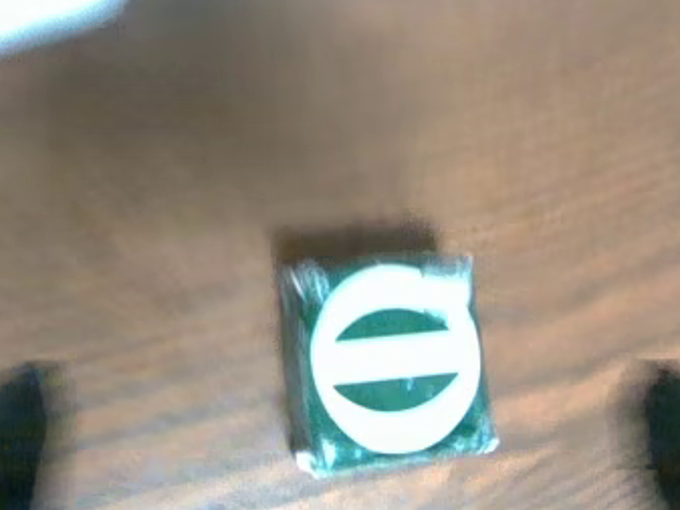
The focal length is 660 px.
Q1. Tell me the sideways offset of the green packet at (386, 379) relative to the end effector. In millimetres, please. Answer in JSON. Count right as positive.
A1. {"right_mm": 15}

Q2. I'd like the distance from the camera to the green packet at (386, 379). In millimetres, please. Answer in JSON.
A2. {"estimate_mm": 205}

